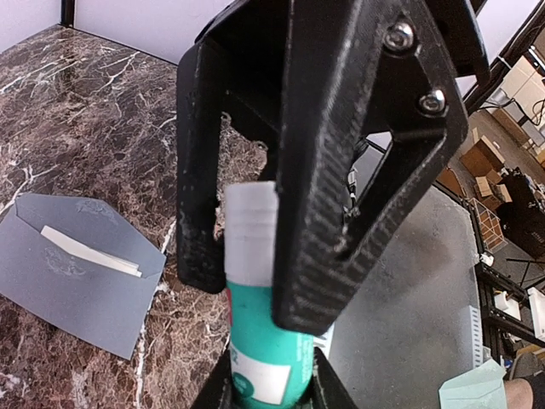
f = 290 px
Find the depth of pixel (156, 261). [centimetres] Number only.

32.1

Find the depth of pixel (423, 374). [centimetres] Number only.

35.3

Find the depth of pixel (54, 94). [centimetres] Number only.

40.3

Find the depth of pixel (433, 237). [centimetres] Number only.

55.1

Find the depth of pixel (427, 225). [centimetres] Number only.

56.5

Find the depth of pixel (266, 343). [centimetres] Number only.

6.4

